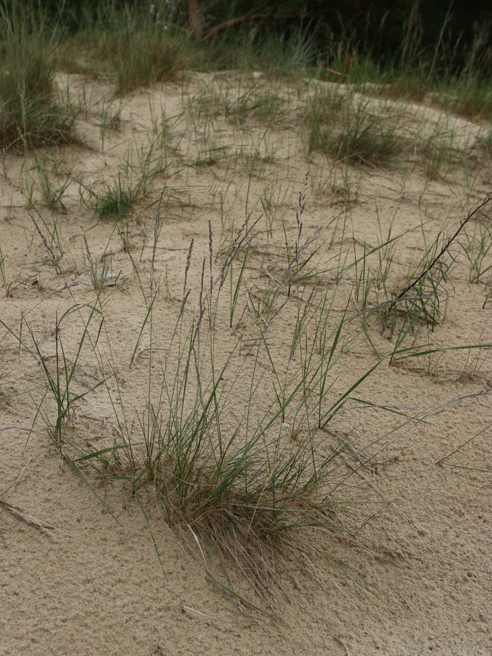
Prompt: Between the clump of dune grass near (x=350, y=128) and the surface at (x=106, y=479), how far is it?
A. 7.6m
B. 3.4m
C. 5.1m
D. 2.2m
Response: D

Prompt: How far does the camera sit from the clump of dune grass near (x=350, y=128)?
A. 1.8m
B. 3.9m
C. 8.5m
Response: B

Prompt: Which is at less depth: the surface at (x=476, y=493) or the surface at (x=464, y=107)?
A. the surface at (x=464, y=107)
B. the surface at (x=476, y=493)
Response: B

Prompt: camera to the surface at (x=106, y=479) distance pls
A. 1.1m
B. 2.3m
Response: B

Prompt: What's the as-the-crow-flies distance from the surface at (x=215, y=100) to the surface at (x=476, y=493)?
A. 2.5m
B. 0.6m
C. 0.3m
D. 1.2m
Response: A

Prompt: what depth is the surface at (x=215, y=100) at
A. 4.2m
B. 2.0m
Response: A

